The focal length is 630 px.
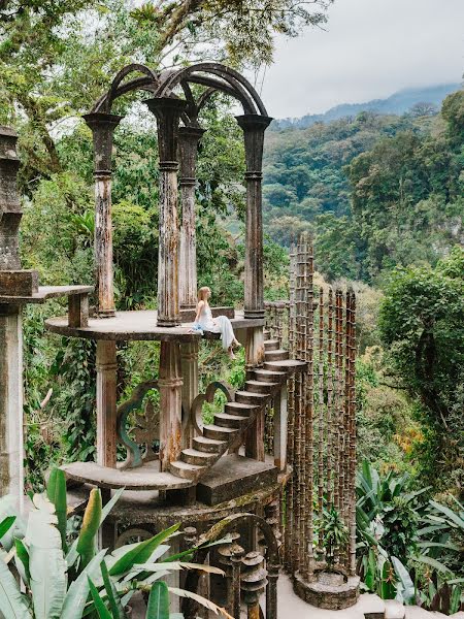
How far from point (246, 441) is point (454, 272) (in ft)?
28.7

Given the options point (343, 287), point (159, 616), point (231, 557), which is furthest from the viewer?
point (343, 287)

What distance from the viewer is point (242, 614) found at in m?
6.69

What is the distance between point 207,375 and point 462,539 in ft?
20.6

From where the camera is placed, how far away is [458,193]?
95.4 feet

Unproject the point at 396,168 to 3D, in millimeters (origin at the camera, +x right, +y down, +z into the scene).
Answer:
(8152, -6977, 31125)

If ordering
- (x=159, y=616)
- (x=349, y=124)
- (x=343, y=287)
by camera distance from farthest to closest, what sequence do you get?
(x=349, y=124) > (x=343, y=287) > (x=159, y=616)

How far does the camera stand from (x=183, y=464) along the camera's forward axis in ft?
20.6

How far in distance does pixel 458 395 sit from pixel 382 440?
309cm

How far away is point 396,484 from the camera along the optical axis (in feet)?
33.3

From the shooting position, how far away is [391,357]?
14.4 m

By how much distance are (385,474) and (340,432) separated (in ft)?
21.8

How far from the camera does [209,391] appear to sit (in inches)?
271

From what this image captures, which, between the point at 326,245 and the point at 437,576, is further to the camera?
the point at 326,245

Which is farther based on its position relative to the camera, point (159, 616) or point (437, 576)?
point (437, 576)

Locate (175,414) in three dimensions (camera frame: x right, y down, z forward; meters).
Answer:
(-0.57, 1.07, 6.41)

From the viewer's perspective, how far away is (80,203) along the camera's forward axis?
38.4 ft

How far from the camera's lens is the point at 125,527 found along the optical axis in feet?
24.0

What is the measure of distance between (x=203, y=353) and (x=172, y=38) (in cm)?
768

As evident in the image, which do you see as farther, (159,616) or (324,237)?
(324,237)

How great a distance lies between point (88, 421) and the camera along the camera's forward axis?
951 cm

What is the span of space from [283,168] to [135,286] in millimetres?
32201

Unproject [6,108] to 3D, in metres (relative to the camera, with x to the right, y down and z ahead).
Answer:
(-4.26, -3.80, 11.88)
